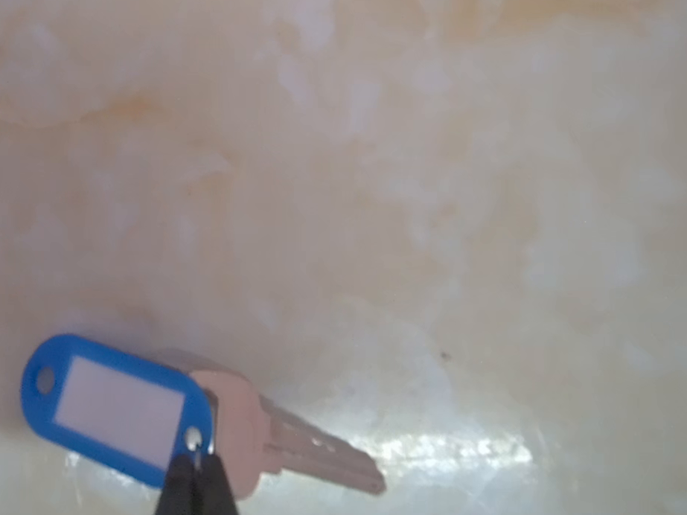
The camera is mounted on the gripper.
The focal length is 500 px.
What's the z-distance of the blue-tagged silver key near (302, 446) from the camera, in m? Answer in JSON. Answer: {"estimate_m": 0.13}
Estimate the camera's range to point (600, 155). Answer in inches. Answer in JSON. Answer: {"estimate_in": 5}
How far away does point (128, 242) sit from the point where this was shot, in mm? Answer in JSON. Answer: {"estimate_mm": 110}
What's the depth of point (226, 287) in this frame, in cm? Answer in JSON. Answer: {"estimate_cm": 12}
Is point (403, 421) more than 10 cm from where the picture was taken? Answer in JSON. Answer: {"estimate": true}
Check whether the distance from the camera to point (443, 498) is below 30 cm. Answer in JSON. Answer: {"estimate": true}
